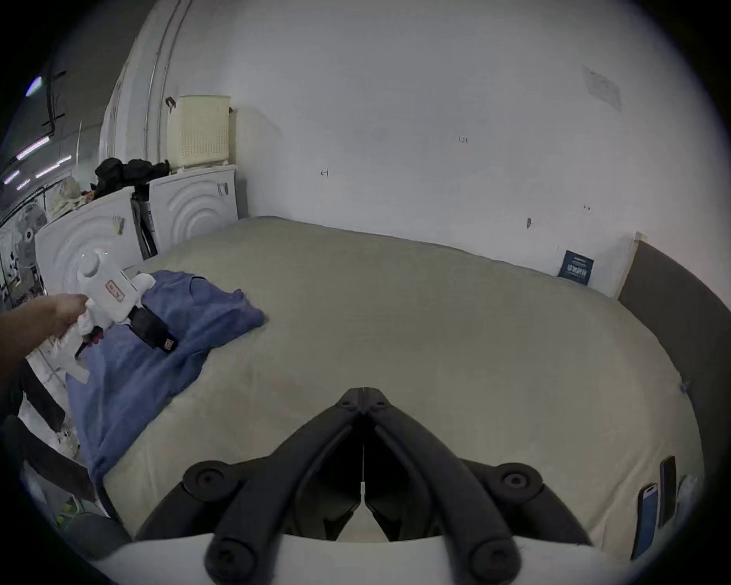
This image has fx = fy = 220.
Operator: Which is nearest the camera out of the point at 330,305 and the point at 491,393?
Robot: The closer one is the point at 491,393.
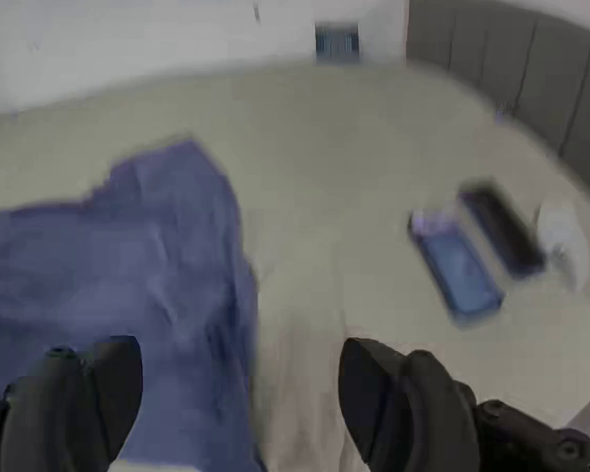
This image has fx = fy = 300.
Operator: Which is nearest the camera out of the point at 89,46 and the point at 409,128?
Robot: The closer one is the point at 409,128.
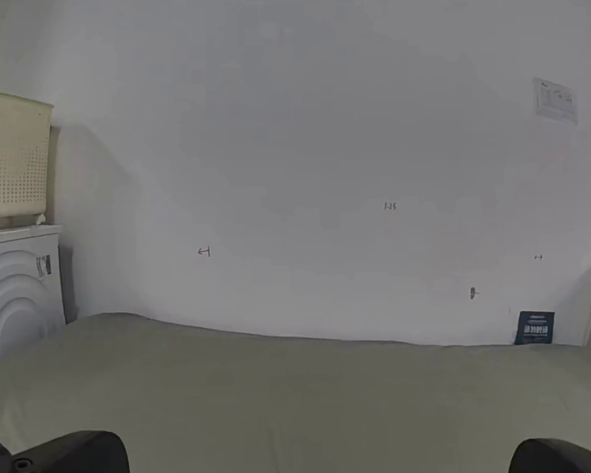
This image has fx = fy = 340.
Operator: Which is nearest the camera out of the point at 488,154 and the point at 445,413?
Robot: The closer one is the point at 445,413.
